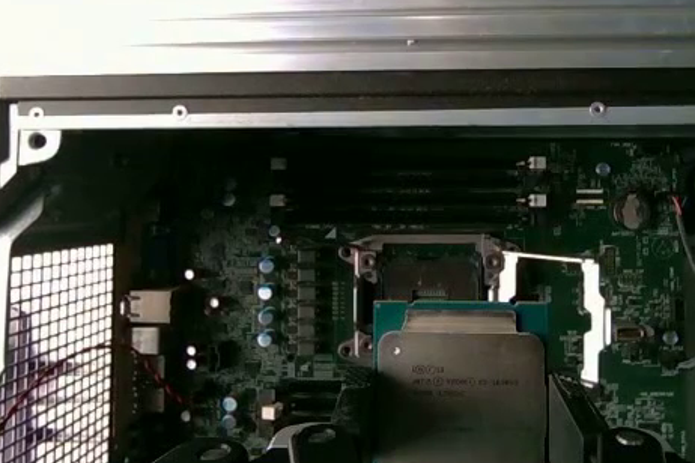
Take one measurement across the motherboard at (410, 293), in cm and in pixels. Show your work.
True span ≈ 27.0 cm
Edge pixels: (204, 294), (680, 293)
Apparent span = √((680 − 204)² + (294 − 293)²) = 476 px
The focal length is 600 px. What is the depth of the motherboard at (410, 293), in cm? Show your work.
Distance = focal length × true span / apparent span = 600 × 27.0 / 476 = 34.0 cm
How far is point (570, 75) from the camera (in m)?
0.193
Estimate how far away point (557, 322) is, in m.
0.334
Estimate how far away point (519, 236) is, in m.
0.338
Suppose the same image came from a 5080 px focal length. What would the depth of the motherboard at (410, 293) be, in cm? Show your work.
Distance = focal length × true span / apparent span = 5080 × 27.0 / 476 = 288.2 cm
